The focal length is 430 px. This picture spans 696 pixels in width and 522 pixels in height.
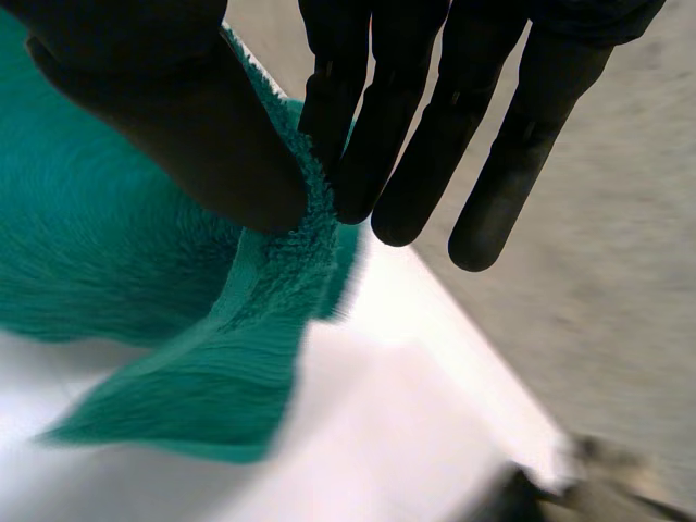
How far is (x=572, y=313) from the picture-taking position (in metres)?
0.599

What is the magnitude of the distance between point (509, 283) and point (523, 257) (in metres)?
0.045

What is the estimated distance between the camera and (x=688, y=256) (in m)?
0.521

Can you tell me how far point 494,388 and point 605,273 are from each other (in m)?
0.217

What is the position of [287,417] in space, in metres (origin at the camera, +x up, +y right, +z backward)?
(-0.117, -0.042, -0.314)

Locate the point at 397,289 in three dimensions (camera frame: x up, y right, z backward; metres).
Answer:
(-0.041, 0.068, -0.551)

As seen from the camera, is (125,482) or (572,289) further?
(572,289)

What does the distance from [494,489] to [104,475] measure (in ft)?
1.154

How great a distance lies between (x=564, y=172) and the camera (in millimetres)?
575

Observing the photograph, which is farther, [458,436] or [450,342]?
[450,342]

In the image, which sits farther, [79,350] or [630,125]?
[630,125]

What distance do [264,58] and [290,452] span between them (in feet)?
2.375

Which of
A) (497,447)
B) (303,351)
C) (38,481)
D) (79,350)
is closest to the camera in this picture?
(38,481)

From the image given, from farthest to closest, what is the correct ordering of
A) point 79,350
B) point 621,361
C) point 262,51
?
point 262,51, point 621,361, point 79,350

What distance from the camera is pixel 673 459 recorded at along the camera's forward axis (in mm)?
563

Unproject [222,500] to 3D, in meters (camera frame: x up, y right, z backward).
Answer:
(-0.142, -0.071, -0.248)

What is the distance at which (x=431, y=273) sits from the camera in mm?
665

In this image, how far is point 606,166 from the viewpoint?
550 millimetres

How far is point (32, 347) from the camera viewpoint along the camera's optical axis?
9.30 inches

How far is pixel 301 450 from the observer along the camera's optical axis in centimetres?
30.3

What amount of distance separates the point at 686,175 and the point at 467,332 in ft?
1.076

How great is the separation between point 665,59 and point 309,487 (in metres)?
0.601

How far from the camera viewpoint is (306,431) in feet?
1.038
